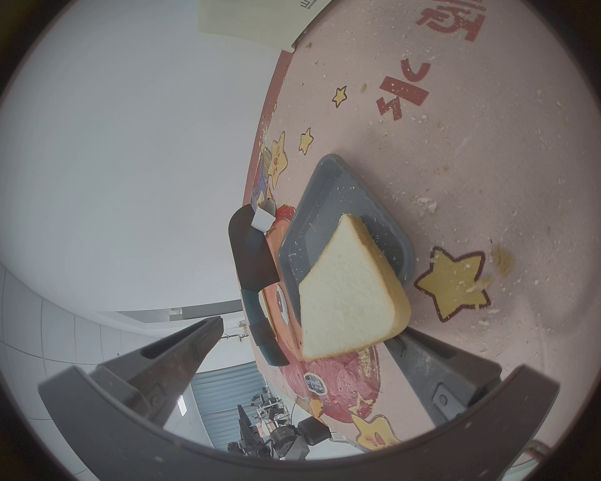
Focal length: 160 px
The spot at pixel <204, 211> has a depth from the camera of 19.8 inches.
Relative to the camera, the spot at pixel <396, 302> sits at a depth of 2.4 inches.
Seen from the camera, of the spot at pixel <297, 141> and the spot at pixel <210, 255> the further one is the spot at pixel <210, 255>.
